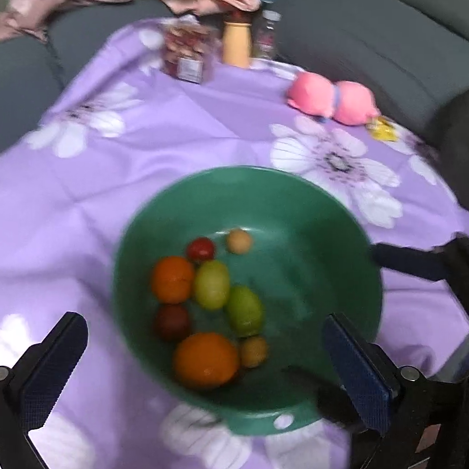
Is the yellow-green fruit at (211,287) more than 6 cm in width? No
how long is the yellow-green fruit at (211,287)
Give it in centimetres. 4.3 cm
Say the depth of the green bowl. Give it in centimetres. 26.7 cm
Report the depth value at the yellow-green fruit at (211,287). Give it in centimetres. 22.9 cm
